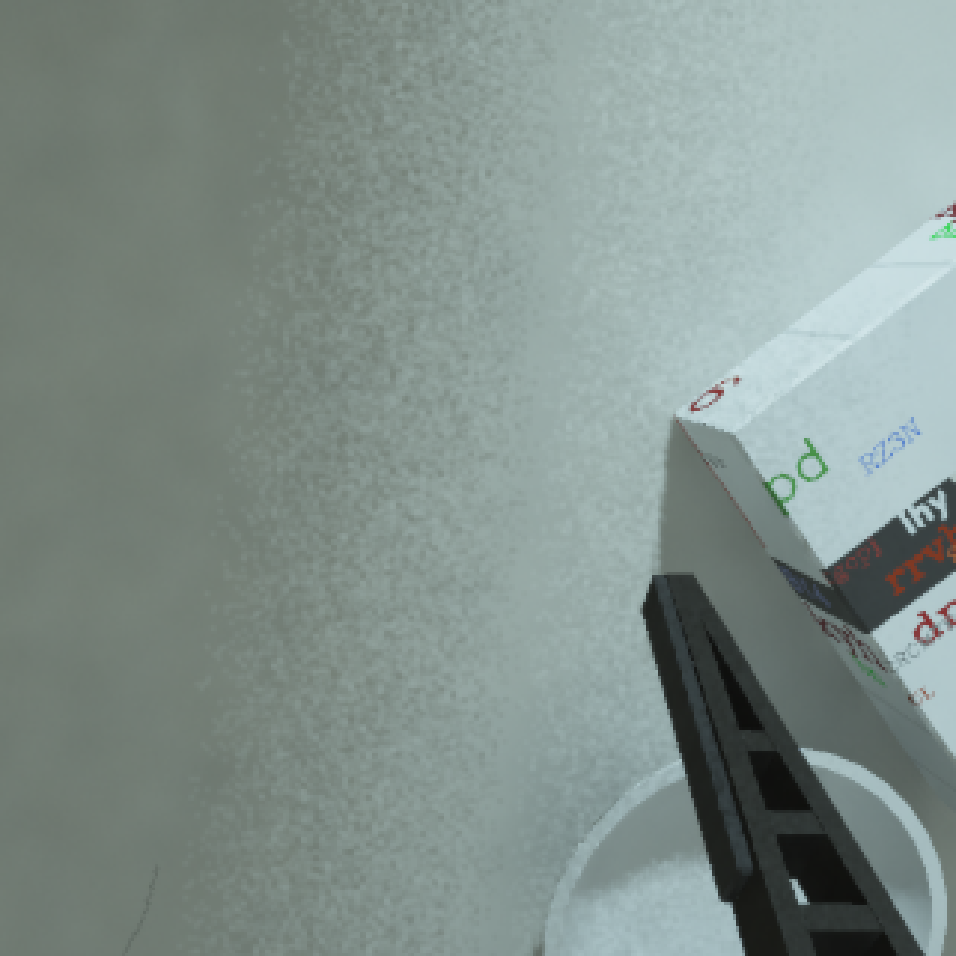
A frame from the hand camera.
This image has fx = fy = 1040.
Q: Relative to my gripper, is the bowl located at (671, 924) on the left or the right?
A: Hmm, right.
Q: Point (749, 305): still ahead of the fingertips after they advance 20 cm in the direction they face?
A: no
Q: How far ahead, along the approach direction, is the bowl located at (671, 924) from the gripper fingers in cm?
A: Something like 1.8 cm.
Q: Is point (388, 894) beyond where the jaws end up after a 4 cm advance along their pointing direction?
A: no
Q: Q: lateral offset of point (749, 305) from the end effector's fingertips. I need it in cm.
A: I'd say 8.9 cm right.
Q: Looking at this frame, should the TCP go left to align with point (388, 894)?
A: no
